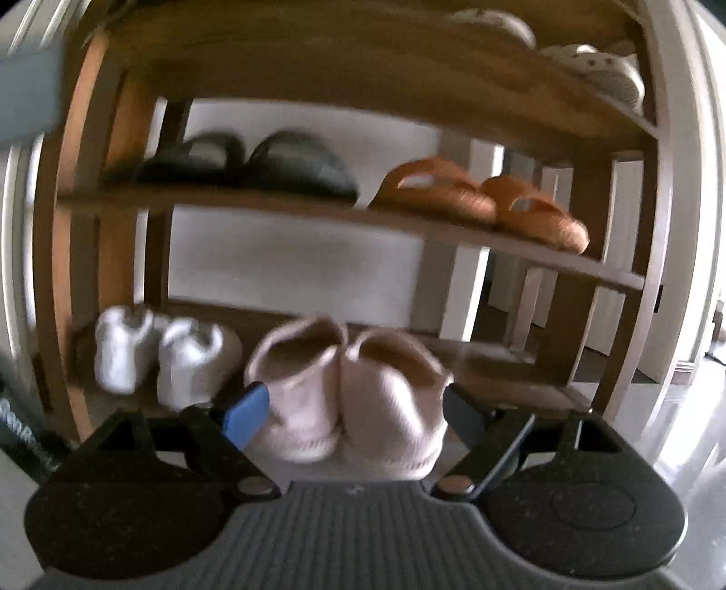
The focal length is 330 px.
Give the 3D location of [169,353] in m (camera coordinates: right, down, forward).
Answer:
(-0.185, 0.049, 0.299)

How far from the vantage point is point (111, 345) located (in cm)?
28.5

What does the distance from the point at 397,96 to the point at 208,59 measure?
0.24m

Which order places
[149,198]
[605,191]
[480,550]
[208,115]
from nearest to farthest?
[480,550] → [149,198] → [605,191] → [208,115]

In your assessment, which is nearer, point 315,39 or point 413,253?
point 315,39

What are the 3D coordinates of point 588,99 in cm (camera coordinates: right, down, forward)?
(24.4, -21.6, 24.6)

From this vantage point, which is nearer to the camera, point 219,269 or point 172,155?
point 172,155

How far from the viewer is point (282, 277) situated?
699mm

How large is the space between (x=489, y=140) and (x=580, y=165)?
151 mm

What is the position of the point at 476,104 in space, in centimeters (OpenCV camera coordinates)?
(14.9, -24.9, 35.2)

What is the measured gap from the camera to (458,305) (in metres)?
0.72

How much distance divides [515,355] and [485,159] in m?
0.39

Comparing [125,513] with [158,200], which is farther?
[158,200]

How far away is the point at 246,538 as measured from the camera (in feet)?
0.13

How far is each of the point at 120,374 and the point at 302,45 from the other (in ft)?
1.27

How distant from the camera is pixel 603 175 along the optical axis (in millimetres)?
363

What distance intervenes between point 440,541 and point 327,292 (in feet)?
2.24

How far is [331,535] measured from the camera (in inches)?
1.70

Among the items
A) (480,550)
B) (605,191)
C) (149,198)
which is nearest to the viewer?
(480,550)

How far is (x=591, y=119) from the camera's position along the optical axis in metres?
0.28

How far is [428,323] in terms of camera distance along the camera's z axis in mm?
748

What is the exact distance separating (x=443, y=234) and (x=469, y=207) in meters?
0.04

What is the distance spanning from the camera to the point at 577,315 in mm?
432
